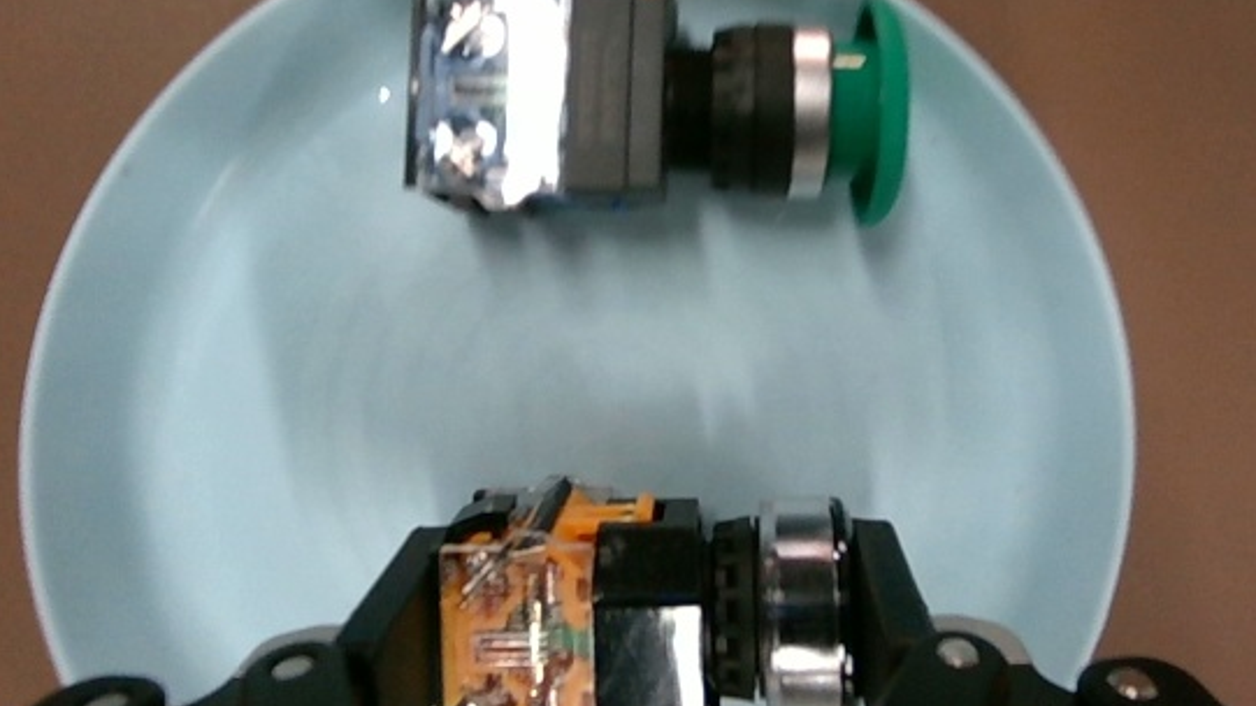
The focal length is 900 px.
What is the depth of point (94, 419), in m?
0.150
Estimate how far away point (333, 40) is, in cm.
15.4
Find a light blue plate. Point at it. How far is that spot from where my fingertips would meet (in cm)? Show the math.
Where the fingertips would meet: pixel (654, 561), depth ≈ 16.4 cm
Light blue plate: pixel (293, 356), depth ≈ 16.1 cm
Ahead = object depth - fingertip depth = 16.1 - 16.4 = -0.3 cm
Right of the fingertips ≈ -6.5 cm
Down from the fingertips ≈ -3.8 cm
Straight-line distance = sqrt(ahead^2 + right^2 + down^2) = sqrt((-0.3)^2 + (-6.5)^2 + (-3.8)^2) = 7.5 cm
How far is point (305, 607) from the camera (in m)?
0.161
